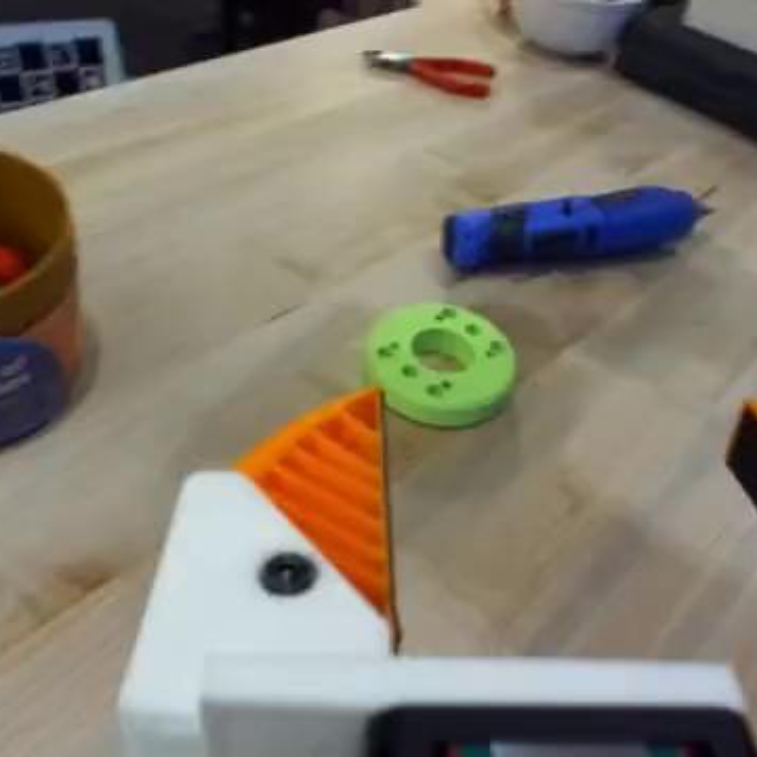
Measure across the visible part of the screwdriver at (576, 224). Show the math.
True size ≈ 4.4 cm
Edge pixels: (572, 196), (581, 258)
Size in the image = √((581 − 572)² + (258 − 196)²) = 63 px
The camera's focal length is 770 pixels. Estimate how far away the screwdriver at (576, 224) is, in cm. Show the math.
Distance = focal length × true size / size in the image = 770 × 4.4 / 63 = 53.8 cm
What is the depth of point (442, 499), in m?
0.397
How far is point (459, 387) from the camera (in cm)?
42.6
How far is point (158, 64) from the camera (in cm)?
270.2
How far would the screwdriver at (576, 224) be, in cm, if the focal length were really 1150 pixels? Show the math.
Distance = focal length × true size / size in the image = 1150 × 4.4 / 63 = 80.3 cm
